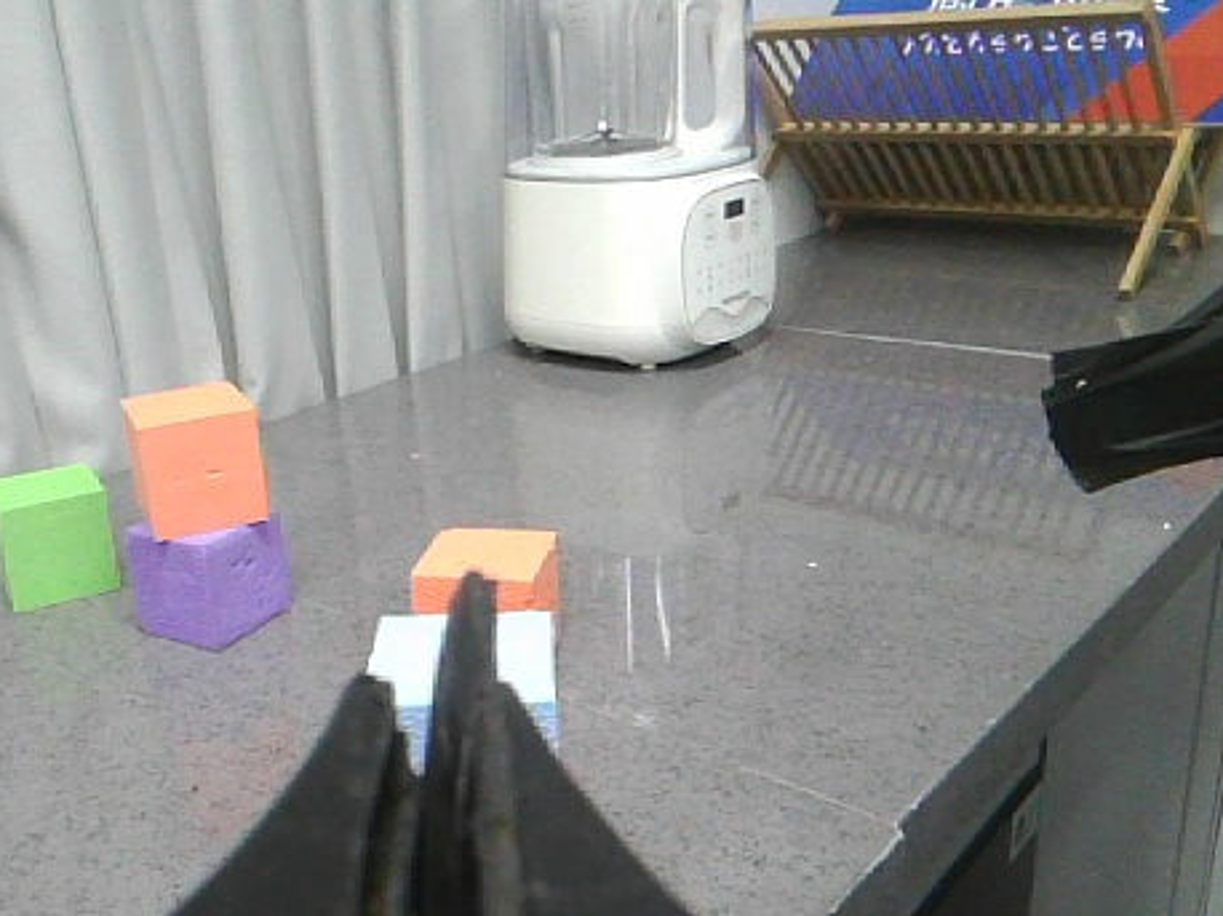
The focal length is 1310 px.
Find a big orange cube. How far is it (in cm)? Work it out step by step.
Position in the image: (193, 439)
Edge pixels: (186, 389), (210, 529)
Size in the image = sqrt((210 - 186)^2 + (529 - 389)^2) = 142 px
Actual size: about 7.5 cm
Depth = focal length * actual size / size in the image = 1310 * 7.5 / 142 = 69.2 cm
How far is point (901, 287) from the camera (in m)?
1.363
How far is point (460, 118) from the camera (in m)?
1.171
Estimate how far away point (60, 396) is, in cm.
93.0
